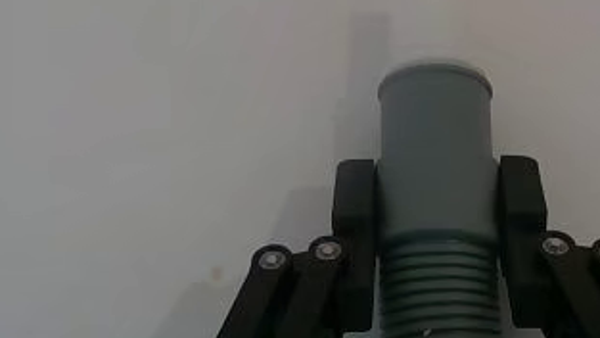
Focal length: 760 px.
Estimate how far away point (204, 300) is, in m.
0.15
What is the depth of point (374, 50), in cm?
17.4
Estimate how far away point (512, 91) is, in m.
0.17
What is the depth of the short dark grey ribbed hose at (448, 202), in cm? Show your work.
Physical size ≈ 2.3 cm
Edges: (380, 205), (494, 201)
Apparent size = √((494 - 380)² + (205 - 201)²) = 114 px
Depth = focal length · physical size / apparent size = 760 · 2.3 / 114 = 15.3 cm
